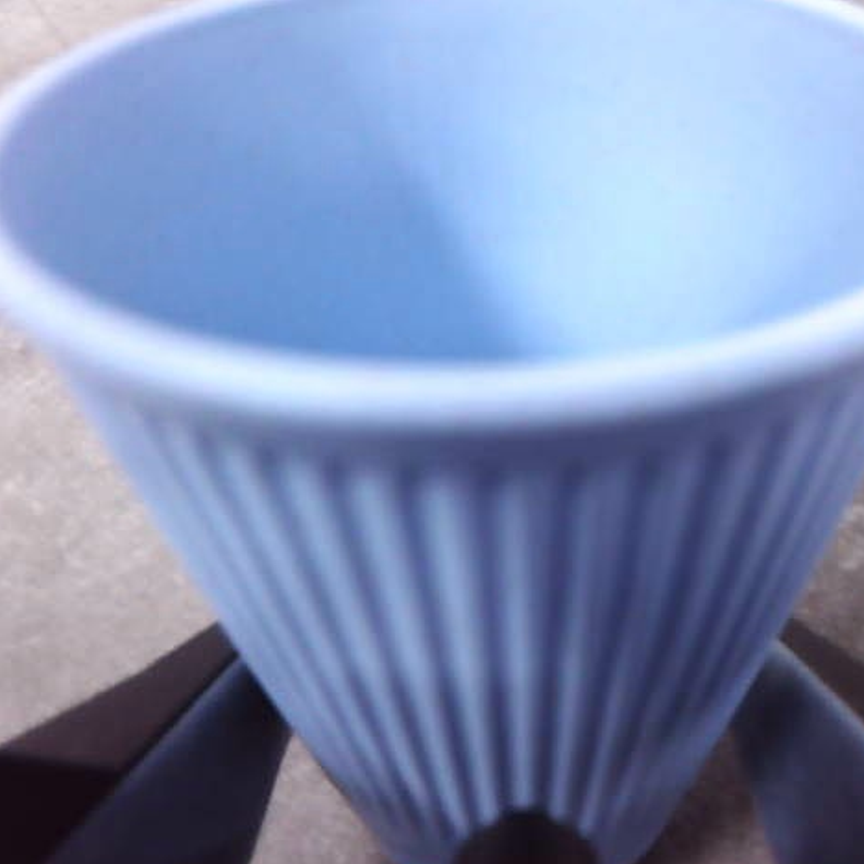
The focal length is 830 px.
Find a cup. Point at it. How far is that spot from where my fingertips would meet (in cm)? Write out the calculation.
Where the fingertips would meet: at (512, 599), depth ≈ 13.4 cm
Cup: at (492, 329), depth ≈ 11.5 cm
Forward = object depth - fingertip depth = 11.5 - 13.4 = -1.9 cm
Right of the fingertips ≈ -0.3 cm
Down from the fingertips ≈ -4.1 cm
Straight-line distance = √(forward² + right² + down²) = √((-1.9)² + (-0.3)² + (-4.1)²) = 4.5 cm
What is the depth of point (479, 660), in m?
0.06
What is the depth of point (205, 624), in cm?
11.6
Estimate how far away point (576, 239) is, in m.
0.10
